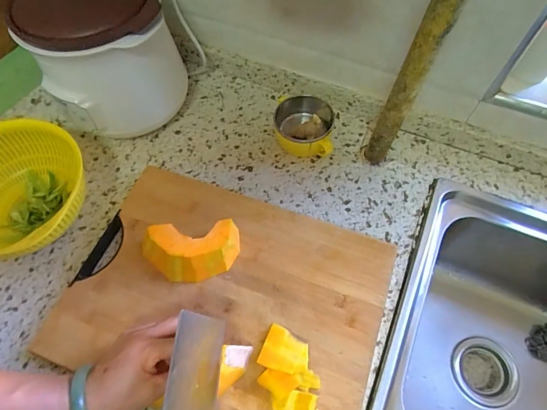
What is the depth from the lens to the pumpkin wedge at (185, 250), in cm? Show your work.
Edges: (142, 254), (240, 245)
True span parallel to the image plane ≈ 13.0 cm
Span in pixels = √((240 - 142)² + (254 - 245)²) = 98 px
Focal length ≈ 360 px
Depth = focal length · true span / span in pixels = 360 · 13.0 / 98 = 47.8 cm
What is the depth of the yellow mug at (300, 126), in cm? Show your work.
Edges: (303, 95), (303, 157)
True span parallel to the image plane ≈ 10.5 cm
Span in pixels = 157 - 95 = 62 px
Depth = focal length · true span / span in pixels = 360 · 10.5 / 62 = 61.0 cm
